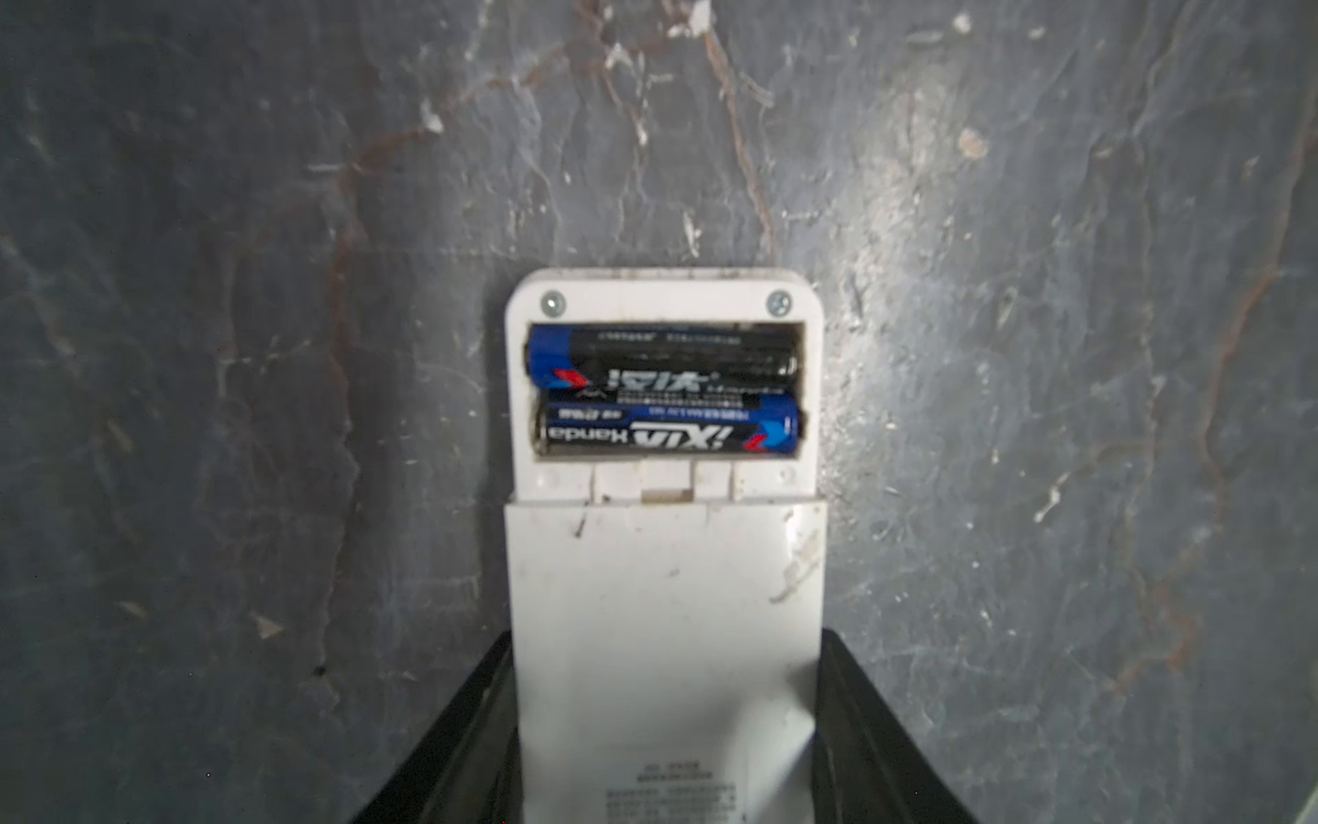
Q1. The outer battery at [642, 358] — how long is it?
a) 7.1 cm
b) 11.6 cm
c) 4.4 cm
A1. c) 4.4 cm

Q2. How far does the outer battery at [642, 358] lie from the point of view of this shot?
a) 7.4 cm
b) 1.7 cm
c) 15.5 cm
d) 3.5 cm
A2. a) 7.4 cm

